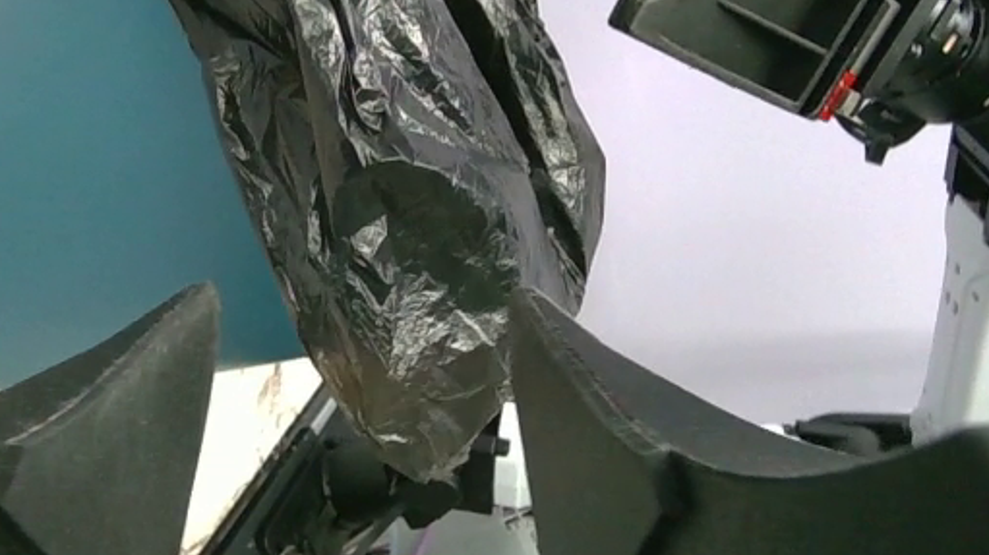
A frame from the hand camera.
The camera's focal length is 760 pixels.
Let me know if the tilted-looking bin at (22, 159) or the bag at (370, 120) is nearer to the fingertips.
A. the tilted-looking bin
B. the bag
B
